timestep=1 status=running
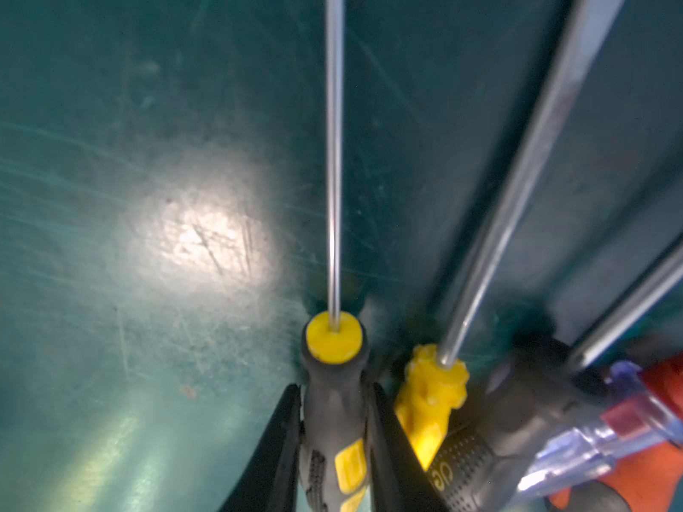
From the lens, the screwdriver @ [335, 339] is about 0.071 m away.
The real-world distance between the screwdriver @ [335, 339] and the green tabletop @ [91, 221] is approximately 0.062 m.
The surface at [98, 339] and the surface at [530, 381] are 0.123 m apart.
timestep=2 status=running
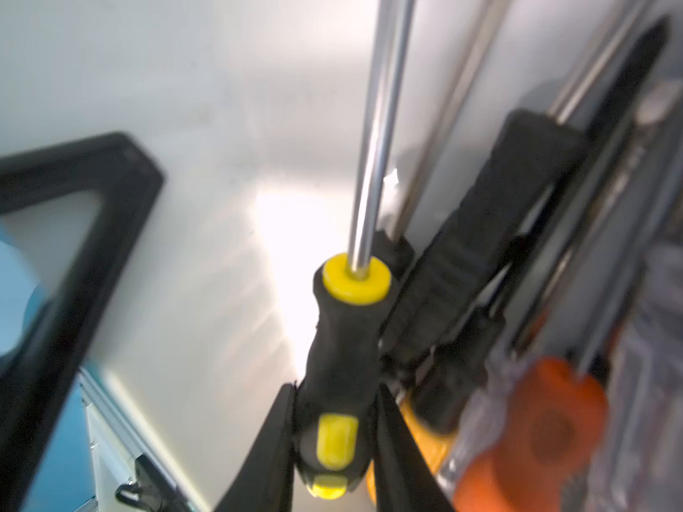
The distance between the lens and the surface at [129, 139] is 0.065 m.
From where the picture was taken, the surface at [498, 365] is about 0.094 m away.
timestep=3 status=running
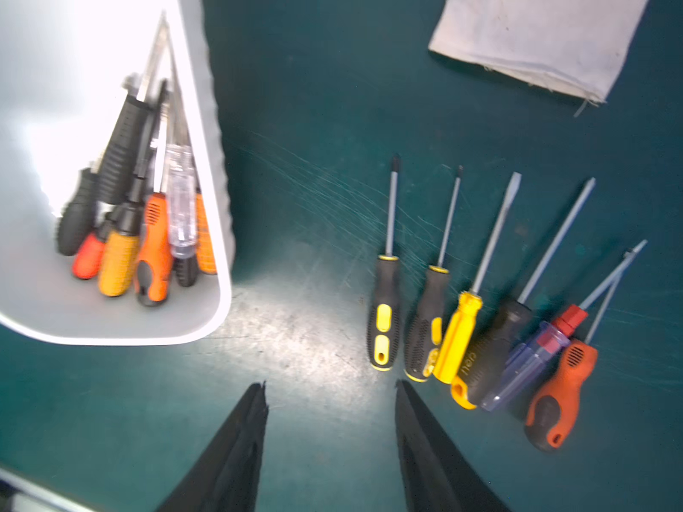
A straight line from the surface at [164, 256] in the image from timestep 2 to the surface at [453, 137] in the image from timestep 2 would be 0.088 m long.
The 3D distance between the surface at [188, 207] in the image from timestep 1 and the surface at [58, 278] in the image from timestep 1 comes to 0.044 m.
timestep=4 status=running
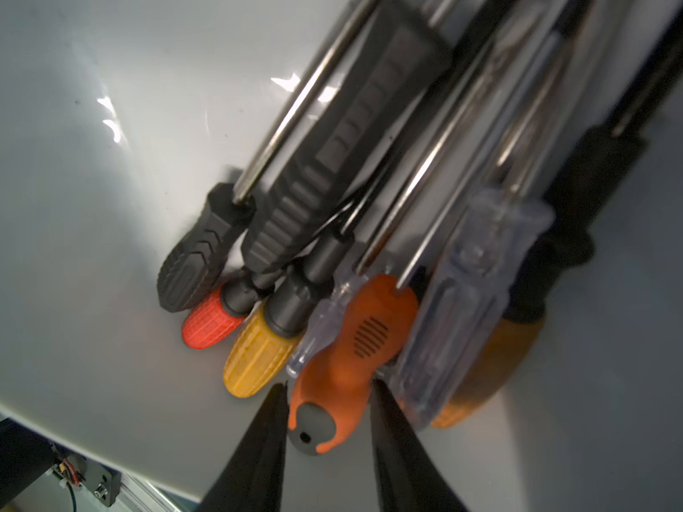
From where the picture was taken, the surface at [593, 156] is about 0.069 m away.
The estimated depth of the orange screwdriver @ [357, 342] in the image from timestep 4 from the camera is 0.100 m.
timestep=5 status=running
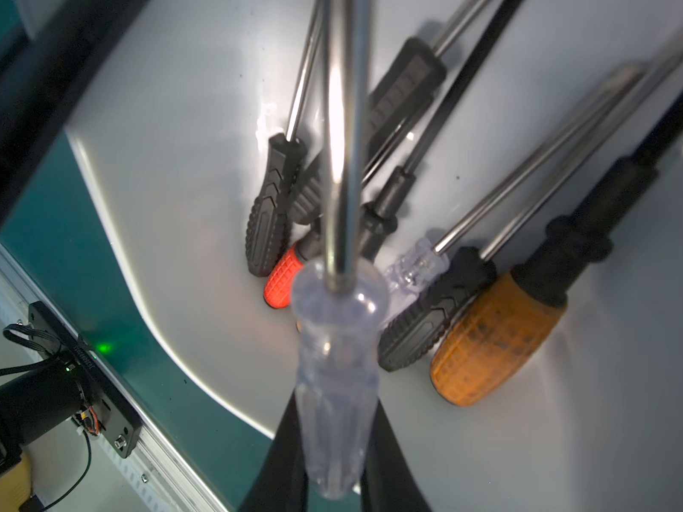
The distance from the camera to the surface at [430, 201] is 0.122 m.
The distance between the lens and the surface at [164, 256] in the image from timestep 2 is 0.081 m.
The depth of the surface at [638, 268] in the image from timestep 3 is 0.233 m.
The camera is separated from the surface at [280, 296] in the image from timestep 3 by 0.246 m.
